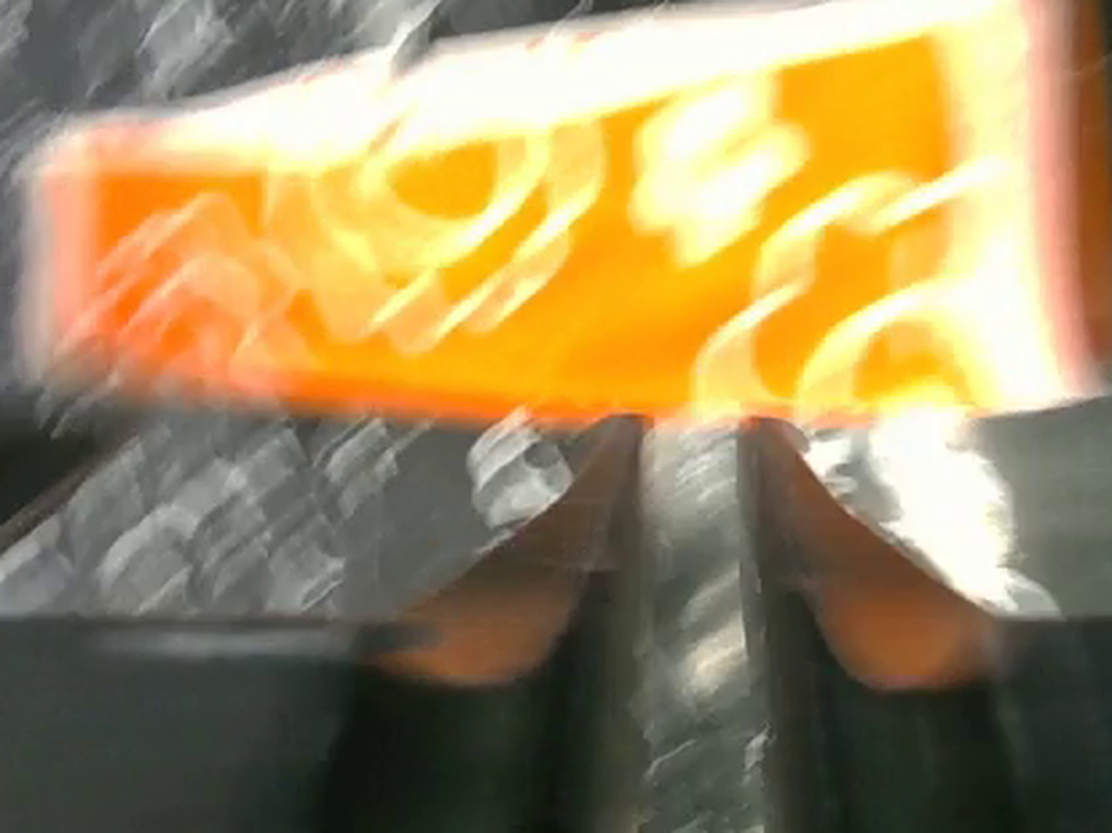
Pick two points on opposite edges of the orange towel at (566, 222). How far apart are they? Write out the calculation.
True span: about 13.3 cm
Edges: (543, 30), (590, 416)
Apparent span = sqrt((590 - 543)^2 + (416 - 30)^2) = 389 px
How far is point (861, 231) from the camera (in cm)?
30.4
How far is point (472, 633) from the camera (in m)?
0.074
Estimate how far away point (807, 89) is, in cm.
30.8
